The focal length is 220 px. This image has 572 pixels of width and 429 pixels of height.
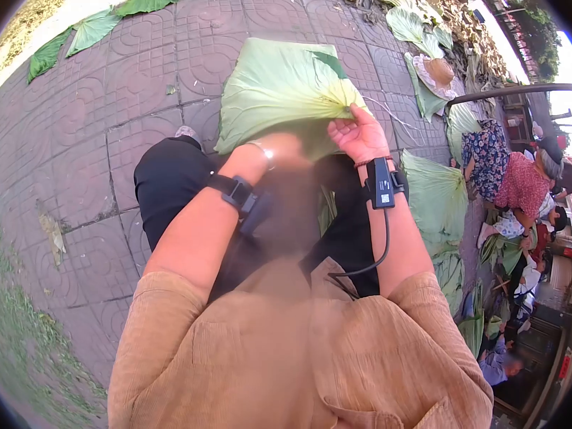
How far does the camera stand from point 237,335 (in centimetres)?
19.1

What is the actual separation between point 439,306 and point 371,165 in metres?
0.216

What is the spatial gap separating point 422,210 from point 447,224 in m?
0.230

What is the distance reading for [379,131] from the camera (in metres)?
0.326

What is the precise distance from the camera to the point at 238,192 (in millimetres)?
274

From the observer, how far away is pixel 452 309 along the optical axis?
129.8cm

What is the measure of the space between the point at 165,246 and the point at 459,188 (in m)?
1.244

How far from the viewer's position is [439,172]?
90.5 cm

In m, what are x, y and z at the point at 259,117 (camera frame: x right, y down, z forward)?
(-0.050, -0.186, 0.391)

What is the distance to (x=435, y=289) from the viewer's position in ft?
0.801

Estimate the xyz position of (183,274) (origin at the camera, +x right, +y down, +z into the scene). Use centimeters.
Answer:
(-12.2, 7.2, 23.6)

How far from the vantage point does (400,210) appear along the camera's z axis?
30.2cm

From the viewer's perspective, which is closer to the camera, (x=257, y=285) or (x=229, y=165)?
(x=229, y=165)

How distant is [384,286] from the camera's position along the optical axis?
0.311 metres

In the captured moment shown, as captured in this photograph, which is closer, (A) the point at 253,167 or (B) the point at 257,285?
(A) the point at 253,167

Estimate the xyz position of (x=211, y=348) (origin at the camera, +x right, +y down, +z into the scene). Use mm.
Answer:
(-67, 121, 164)

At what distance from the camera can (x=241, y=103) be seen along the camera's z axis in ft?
1.375

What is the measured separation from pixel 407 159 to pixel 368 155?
77.5 centimetres

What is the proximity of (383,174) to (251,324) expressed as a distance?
0.253 meters

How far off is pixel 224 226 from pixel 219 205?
3.1 centimetres
